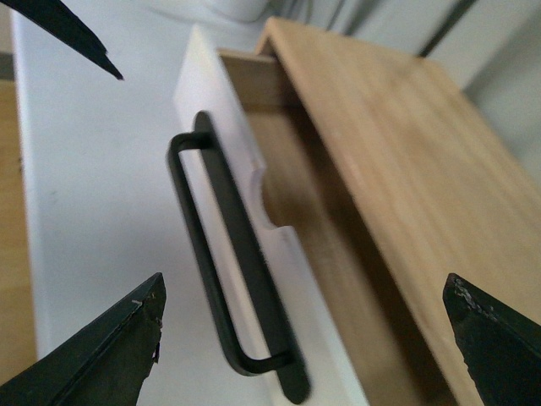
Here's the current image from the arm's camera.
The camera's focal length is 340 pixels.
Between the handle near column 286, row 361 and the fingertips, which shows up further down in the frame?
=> the handle near column 286, row 361
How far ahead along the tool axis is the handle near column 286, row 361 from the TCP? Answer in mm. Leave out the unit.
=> 39
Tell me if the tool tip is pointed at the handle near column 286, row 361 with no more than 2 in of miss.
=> nope
